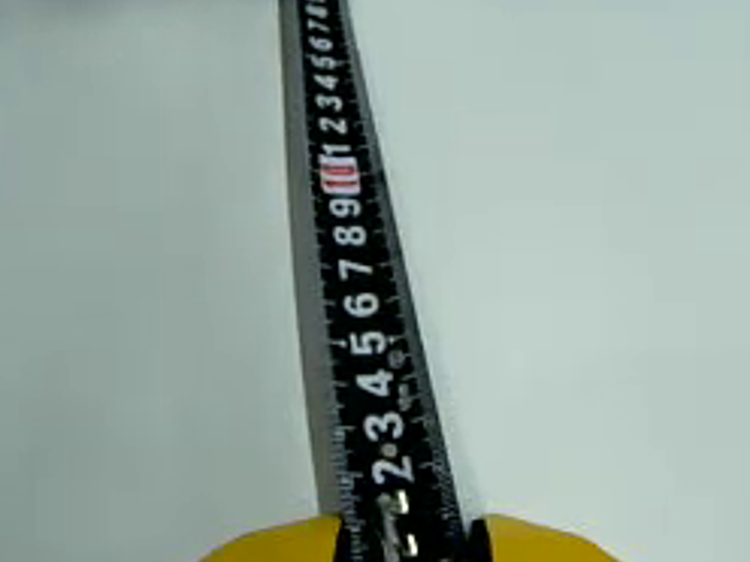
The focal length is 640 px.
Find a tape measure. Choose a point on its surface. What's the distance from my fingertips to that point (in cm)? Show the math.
Where the fingertips would meet: pixel (430, 488), depth ≈ 12.5 cm
Tape measure: pixel (376, 415), depth ≈ 12.9 cm
Forward = object depth - fingertip depth = 12.9 - 12.5 = 0.4 cm
Right of the fingertips ≈ -1.1 cm
Down from the fingertips ≈ -1.6 cm
Total distance = √(forward² + right² + down²) = √(0.4² + (-1.1)² + (-1.6)²) = 2.0 cm
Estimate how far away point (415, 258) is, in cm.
16.6
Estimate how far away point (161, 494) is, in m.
0.122
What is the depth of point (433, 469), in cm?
11.9
